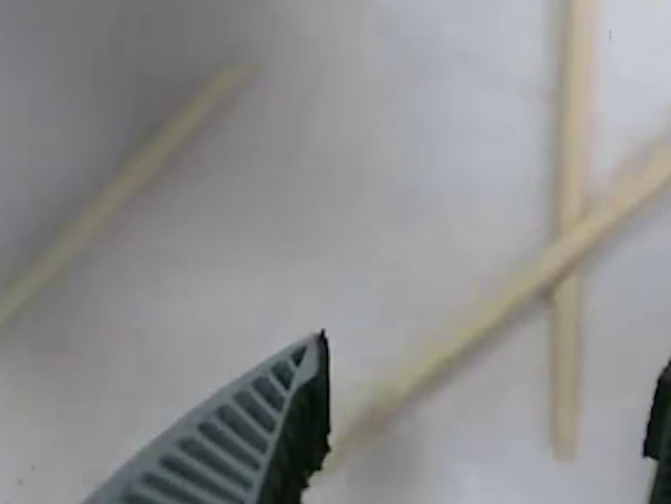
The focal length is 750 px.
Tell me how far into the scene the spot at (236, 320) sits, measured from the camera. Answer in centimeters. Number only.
17.4
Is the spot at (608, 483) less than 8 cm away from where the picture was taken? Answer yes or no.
no
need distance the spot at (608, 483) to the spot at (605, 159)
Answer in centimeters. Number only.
7.3
